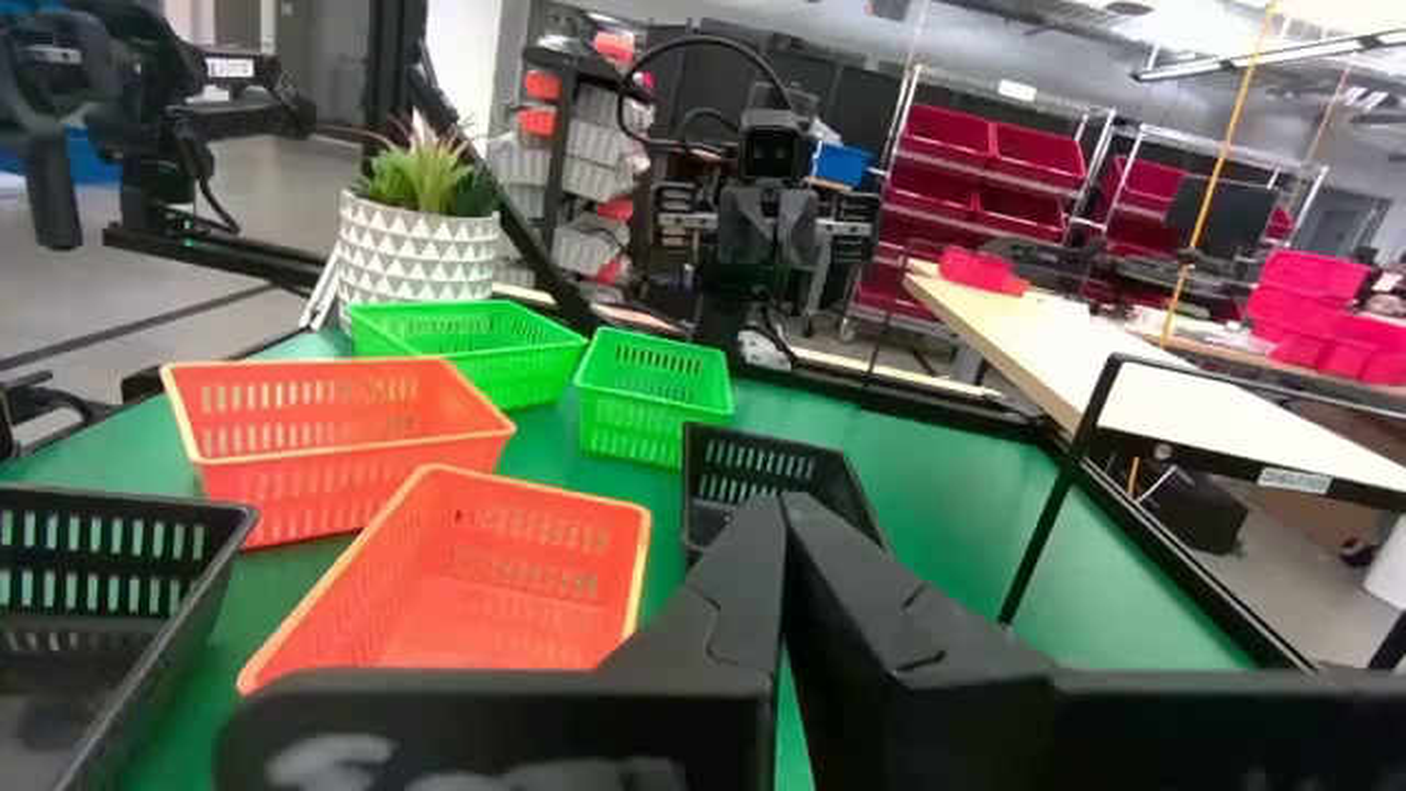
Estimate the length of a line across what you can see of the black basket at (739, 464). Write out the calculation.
Actual size ≈ 11.2 cm
Edges: (685, 495), (858, 482)
Size in the image = sqrt((858 - 685)^2 + (495 - 482)^2) = 173 px
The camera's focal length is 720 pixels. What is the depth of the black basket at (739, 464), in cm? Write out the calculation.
Depth = focal length * actual size / size in the image = 720 * 11.2 / 173 = 46.6 cm
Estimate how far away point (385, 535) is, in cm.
28.7
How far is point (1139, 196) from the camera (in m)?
4.526
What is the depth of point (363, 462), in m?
0.342
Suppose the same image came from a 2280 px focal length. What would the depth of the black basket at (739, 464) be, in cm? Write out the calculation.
Depth = focal length * actual size / size in the image = 2280 * 11.2 / 173 = 147.6 cm
